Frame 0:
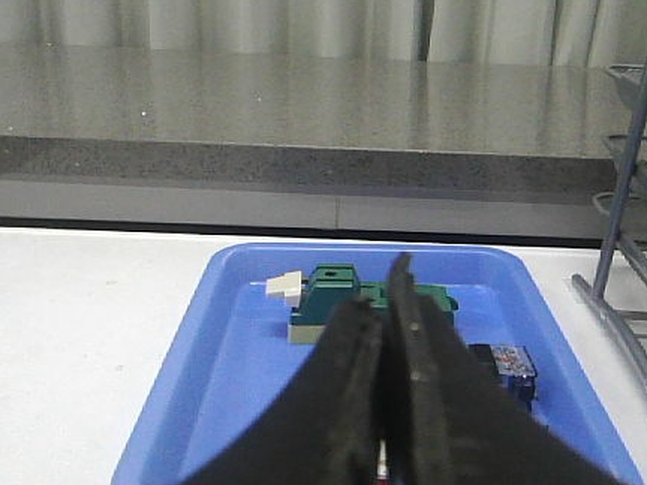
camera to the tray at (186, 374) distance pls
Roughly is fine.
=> Approx. 0.47 m
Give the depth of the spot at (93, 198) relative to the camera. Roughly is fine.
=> Approx. 0.75 m
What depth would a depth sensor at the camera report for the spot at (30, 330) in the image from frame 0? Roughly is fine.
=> Approx. 0.58 m
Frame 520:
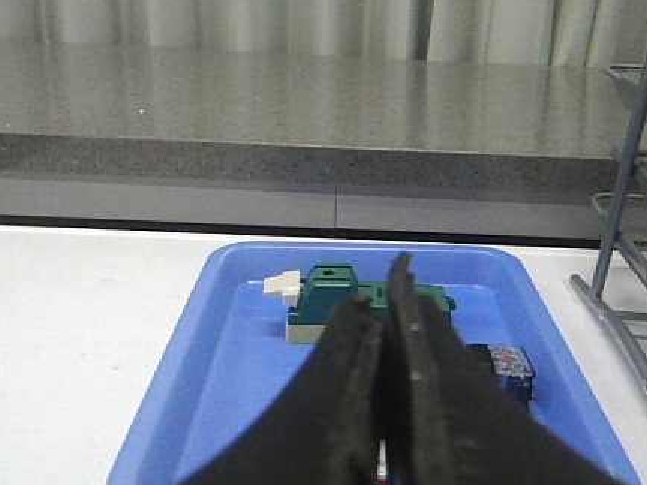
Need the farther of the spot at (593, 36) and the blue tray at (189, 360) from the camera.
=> The spot at (593, 36)
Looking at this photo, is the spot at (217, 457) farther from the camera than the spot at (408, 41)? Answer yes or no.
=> No
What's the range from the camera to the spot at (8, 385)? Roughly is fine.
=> Approx. 0.51 m
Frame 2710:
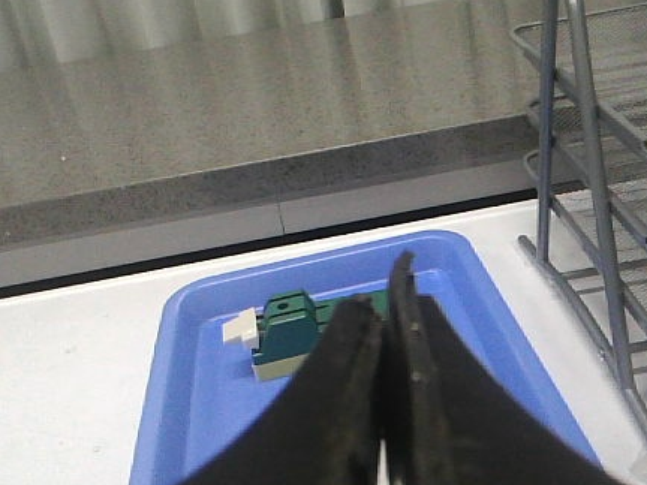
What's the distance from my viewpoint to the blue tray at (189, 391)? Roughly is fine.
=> Approx. 0.56 m
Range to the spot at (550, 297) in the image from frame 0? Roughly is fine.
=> Approx. 0.63 m
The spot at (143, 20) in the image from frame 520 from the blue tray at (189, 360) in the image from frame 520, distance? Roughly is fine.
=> Approx. 0.95 m
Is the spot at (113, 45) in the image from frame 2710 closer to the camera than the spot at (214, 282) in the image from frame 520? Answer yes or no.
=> No
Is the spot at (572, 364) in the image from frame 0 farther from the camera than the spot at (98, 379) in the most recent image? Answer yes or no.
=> No
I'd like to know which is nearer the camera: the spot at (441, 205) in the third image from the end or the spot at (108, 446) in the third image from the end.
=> The spot at (108, 446) in the third image from the end
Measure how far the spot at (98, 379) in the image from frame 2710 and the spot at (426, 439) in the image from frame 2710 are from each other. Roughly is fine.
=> Approx. 0.57 m
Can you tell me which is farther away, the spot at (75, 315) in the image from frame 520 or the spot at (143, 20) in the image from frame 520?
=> The spot at (143, 20) in the image from frame 520
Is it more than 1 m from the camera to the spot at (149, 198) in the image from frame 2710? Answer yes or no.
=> No
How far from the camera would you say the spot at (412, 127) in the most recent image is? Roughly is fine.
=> Approx. 0.72 m
